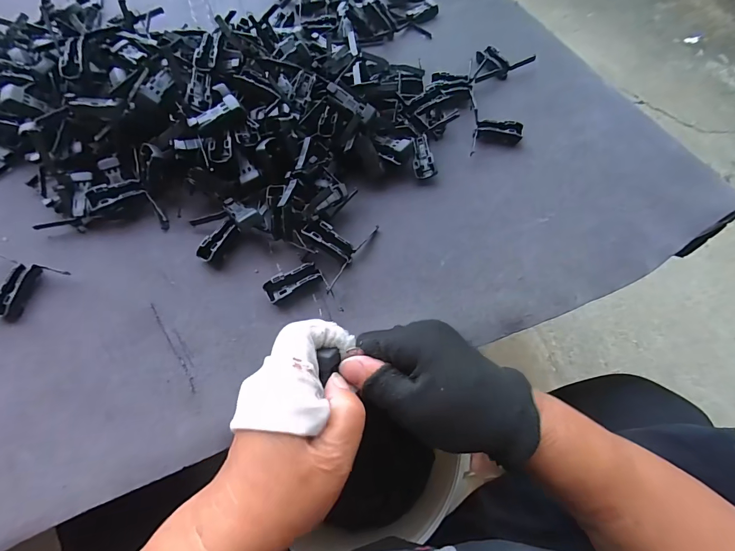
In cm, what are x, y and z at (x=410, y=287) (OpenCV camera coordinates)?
(3.7, 1.0, 31.9)

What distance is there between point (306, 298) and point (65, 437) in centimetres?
19.8

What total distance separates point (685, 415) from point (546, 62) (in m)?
0.396

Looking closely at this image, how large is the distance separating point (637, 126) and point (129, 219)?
53.2 centimetres

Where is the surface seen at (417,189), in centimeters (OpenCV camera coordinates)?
(4.9, -8.5, 36.8)

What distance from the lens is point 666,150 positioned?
14.93 inches

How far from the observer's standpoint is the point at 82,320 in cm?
31.3

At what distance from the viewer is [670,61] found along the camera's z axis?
4.041 feet

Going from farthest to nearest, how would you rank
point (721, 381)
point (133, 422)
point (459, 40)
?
point (721, 381) > point (459, 40) > point (133, 422)

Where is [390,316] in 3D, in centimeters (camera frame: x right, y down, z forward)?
(1.9, 3.4, 30.5)

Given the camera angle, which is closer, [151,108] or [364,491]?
[151,108]

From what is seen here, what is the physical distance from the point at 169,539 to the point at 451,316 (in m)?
0.228

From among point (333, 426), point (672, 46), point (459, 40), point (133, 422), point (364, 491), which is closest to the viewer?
point (333, 426)

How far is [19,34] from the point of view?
1.310ft

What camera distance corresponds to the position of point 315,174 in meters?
0.358

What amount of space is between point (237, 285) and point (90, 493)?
0.173 meters

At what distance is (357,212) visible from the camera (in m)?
0.352

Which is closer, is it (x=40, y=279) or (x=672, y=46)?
(x=40, y=279)

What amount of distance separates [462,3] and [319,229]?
0.430m

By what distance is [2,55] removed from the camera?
0.384 m

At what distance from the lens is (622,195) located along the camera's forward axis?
1.179ft

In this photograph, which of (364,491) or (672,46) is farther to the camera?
(672,46)
